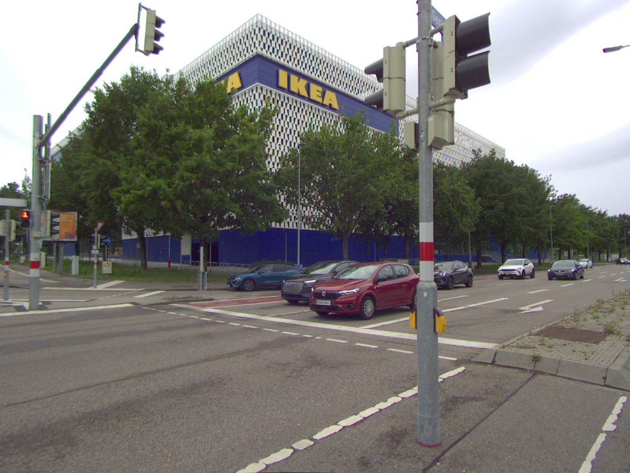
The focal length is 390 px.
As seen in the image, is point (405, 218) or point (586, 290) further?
point (405, 218)

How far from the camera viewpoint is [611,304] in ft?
35.6

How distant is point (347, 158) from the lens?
27.7m

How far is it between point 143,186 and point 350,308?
2070cm

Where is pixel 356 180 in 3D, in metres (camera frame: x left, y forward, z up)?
(-3.45, 32.79, 4.48)

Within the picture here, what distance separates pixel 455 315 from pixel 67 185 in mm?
45983

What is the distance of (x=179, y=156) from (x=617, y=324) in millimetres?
28321

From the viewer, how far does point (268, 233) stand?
46091 mm

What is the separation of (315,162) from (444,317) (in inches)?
867

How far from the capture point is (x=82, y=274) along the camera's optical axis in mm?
27299

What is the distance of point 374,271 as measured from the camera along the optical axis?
10.8m

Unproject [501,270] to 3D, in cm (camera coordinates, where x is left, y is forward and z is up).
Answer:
(-1516, 3252, -266)

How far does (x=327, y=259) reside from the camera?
53.7 metres

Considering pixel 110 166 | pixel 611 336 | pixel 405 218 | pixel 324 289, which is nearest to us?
pixel 611 336

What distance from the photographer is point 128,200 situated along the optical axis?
26321 mm

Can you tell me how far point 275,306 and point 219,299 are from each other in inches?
121

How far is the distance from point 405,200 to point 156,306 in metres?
29.6

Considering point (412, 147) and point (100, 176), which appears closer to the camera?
point (412, 147)

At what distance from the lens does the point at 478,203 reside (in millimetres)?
53674

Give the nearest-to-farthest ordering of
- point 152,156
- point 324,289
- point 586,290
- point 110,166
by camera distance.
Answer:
1. point 324,289
2. point 586,290
3. point 152,156
4. point 110,166

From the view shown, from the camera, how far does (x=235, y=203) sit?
2677 cm

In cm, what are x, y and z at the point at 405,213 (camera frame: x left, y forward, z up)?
(-855, 3738, 208)
